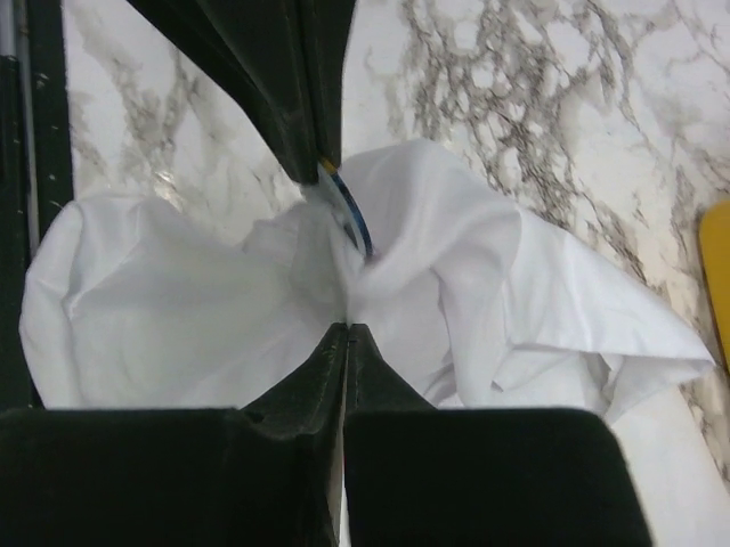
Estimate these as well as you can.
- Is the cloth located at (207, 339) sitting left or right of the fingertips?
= left
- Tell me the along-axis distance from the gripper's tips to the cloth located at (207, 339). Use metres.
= 0.095
